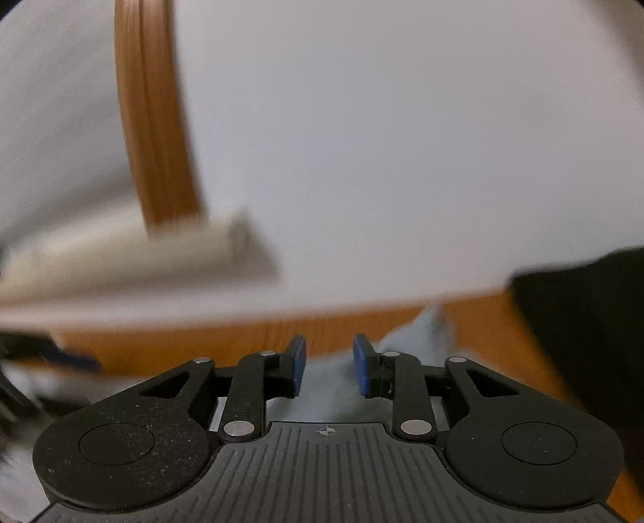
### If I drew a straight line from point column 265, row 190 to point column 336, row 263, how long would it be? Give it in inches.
About 3.6 inches

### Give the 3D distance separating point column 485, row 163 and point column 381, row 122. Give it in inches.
About 3.8 inches

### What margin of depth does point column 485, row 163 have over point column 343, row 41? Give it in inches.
About 1.5 inches

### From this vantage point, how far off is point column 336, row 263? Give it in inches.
About 10.7 inches

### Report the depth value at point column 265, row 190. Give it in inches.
About 9.7 inches

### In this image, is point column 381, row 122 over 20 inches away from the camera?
No

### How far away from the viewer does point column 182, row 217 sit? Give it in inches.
About 9.8 inches

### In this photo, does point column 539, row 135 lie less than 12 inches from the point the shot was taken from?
Yes

